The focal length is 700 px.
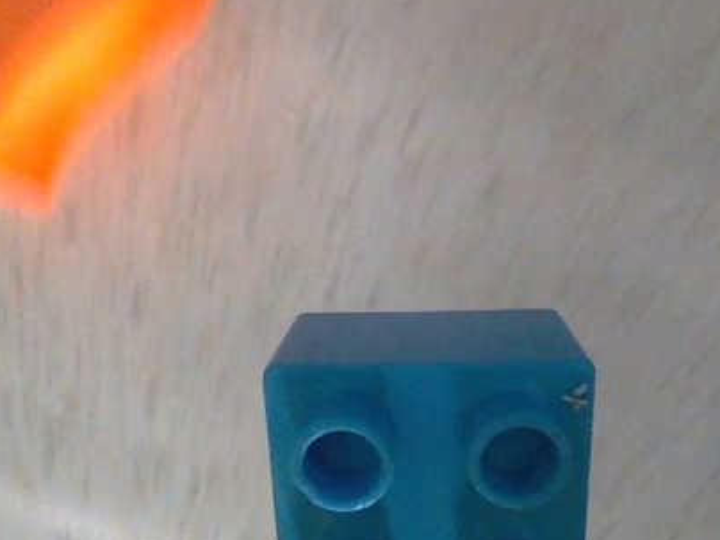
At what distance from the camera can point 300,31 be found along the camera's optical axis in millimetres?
165

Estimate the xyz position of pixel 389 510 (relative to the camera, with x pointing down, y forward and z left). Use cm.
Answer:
(2.3, 6.5, -0.3)

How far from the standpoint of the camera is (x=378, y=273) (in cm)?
16.2

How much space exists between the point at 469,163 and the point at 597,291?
42 mm

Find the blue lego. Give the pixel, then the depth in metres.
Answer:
(432,501), 0.064 metres

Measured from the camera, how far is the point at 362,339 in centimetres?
7.0

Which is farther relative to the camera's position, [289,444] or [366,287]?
[366,287]

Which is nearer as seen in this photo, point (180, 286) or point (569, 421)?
point (569, 421)

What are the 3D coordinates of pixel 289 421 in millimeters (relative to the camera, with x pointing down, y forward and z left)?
(14, 64, 6)

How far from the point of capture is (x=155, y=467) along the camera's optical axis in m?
0.165

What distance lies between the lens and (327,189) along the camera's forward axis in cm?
16.4

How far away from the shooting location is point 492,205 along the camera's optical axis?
0.527 ft

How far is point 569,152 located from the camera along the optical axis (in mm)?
160

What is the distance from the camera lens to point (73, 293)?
0.549ft

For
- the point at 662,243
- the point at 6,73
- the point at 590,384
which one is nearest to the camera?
the point at 590,384

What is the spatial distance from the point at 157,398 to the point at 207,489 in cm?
2.4

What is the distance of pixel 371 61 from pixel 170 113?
0.047m
